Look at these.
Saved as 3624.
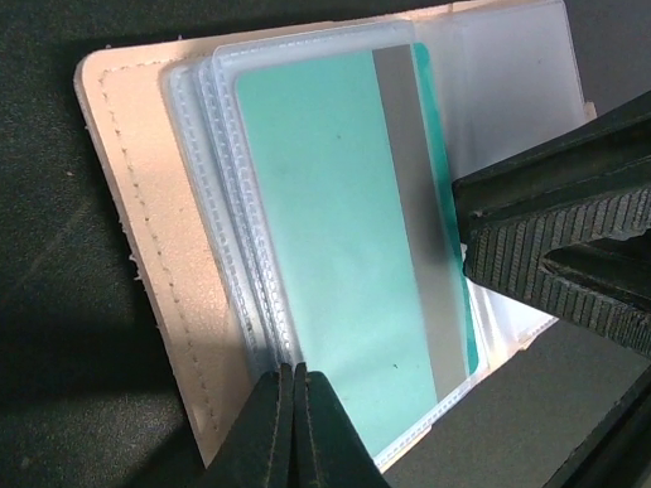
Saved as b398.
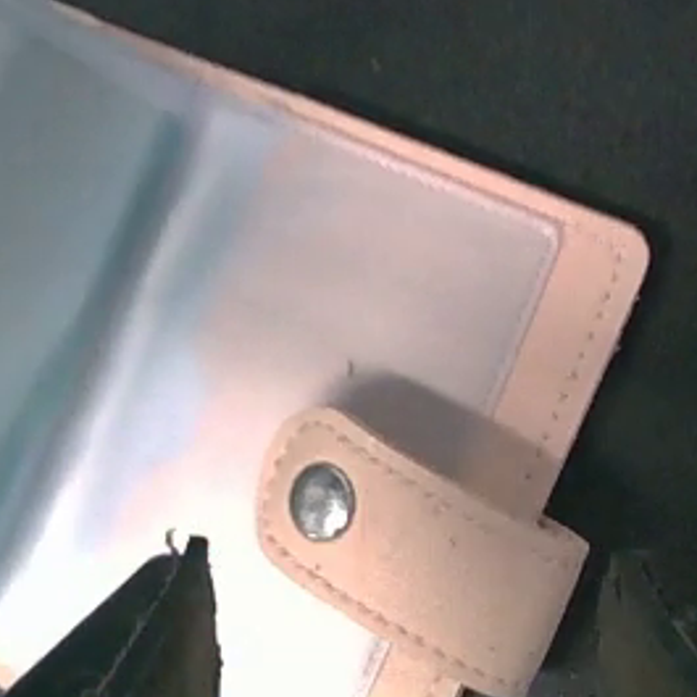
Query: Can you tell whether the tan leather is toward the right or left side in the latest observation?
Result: right
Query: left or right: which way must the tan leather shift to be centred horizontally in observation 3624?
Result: right
